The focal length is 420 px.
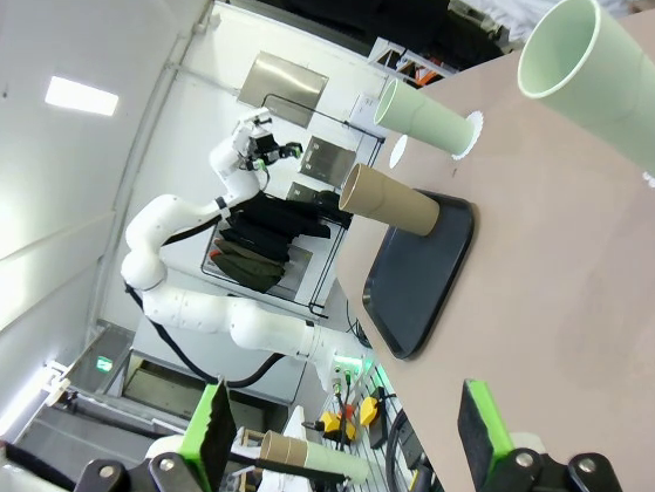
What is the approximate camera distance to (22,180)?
2159 millimetres

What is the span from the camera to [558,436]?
0.977 ft

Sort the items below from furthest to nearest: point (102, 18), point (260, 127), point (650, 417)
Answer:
point (102, 18) → point (260, 127) → point (650, 417)

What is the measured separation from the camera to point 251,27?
4197 millimetres

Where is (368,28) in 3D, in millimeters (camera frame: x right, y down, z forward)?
(244, -1337, 2370)

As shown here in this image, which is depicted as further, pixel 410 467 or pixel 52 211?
pixel 52 211

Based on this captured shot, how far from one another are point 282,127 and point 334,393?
12.145 feet

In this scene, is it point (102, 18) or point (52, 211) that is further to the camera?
point (52, 211)

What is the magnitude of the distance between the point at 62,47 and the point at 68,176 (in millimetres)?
1073

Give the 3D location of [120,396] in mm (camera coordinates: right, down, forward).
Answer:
(-2250, 1592, 4004)

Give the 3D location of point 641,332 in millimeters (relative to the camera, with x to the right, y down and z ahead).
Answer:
(241, 63, 259)

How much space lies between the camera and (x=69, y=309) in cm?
360.1

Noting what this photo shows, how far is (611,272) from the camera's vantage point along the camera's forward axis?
0.31 m

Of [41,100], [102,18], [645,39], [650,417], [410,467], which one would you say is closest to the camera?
[650,417]

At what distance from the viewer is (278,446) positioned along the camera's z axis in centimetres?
85.1

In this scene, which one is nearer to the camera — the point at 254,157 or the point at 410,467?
the point at 410,467

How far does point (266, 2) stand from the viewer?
4156mm

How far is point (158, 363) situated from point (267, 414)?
4.954 feet

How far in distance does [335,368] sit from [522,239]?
30.38 inches

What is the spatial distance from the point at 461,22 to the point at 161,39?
2.71 m

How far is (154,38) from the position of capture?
10.821 feet

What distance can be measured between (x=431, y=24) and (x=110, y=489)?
8.505 ft

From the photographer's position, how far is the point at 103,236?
12.841 feet
